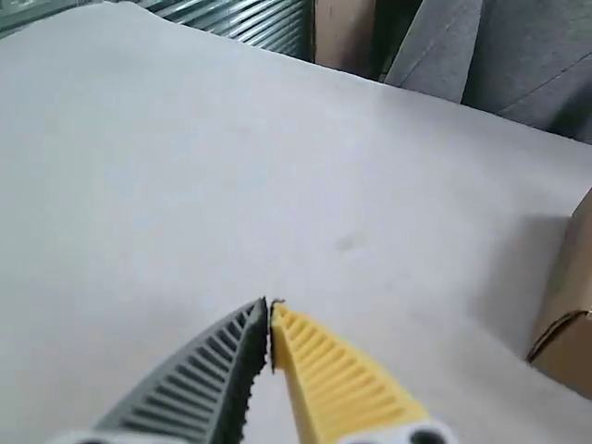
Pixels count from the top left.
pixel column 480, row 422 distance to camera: 228 mm
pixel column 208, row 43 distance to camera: 510 mm
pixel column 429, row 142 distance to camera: 424 mm
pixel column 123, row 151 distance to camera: 365 mm
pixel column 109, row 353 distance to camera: 245 mm
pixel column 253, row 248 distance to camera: 306 mm
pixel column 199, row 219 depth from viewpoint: 320 mm
